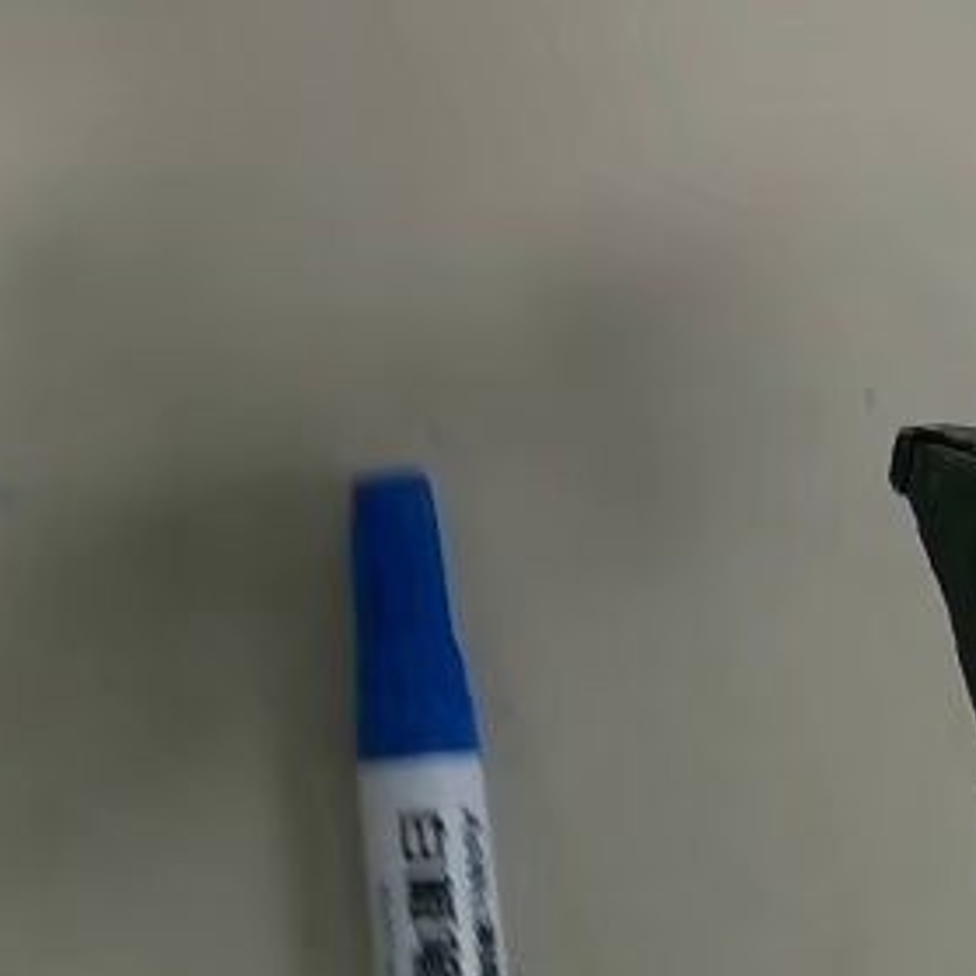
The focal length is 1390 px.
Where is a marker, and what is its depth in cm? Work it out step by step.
Location: (428, 848)
Edges: (360, 804), (485, 789)
Span in pixels = √((485 - 360)² + (804 - 789)²) = 126 px
True span ≈ 1.4 cm
Depth = focal length × true span / span in pixels = 1390 × 1.4 / 126 = 15.4 cm
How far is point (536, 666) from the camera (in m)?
0.170
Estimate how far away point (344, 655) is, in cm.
17.3
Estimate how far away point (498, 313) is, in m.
0.191
